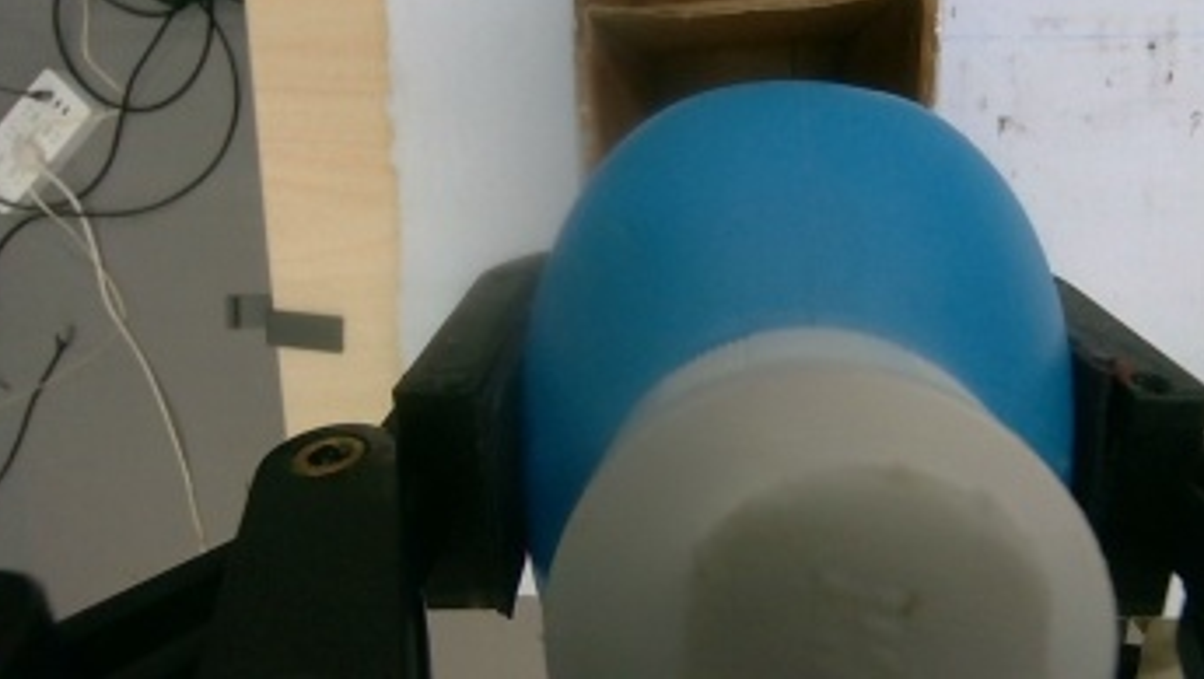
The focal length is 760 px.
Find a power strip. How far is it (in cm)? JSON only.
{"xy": [47, 124], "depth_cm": 112.4}
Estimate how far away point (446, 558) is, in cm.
7.7
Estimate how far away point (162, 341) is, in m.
1.172
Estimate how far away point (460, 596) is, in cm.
7.8
